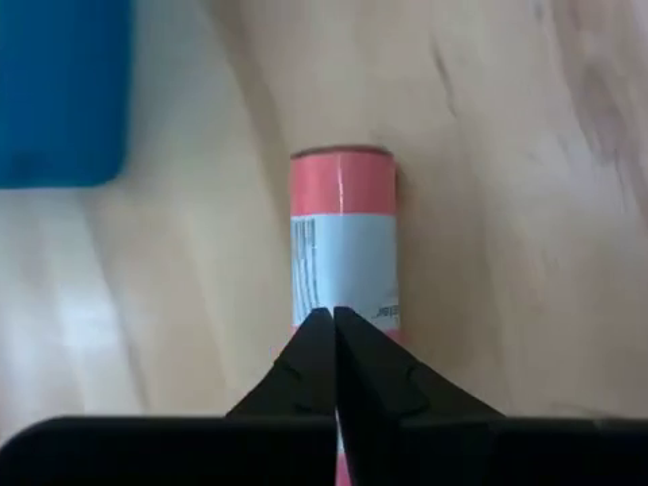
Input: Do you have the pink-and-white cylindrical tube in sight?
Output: yes
